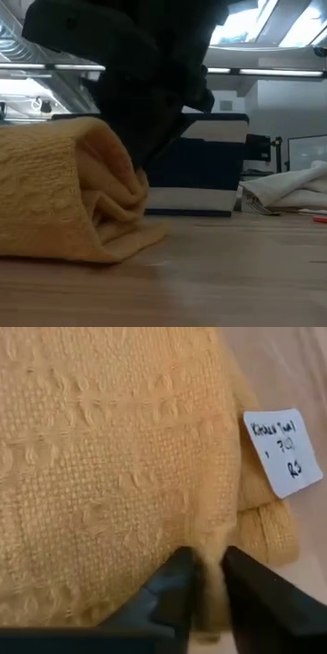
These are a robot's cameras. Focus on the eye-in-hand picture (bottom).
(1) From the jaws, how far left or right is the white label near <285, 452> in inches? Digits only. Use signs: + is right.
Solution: 1.3
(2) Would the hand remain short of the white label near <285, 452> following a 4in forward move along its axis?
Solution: nope
